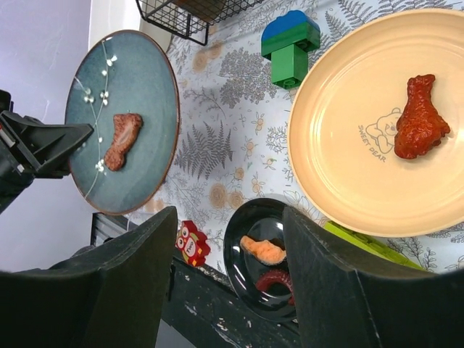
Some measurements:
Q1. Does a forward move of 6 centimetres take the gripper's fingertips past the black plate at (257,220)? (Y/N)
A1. N.

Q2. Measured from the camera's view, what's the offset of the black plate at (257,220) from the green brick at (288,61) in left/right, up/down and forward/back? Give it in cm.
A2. 3.2 centimetres to the left, then 18.9 centimetres down, then 5.1 centimetres forward.

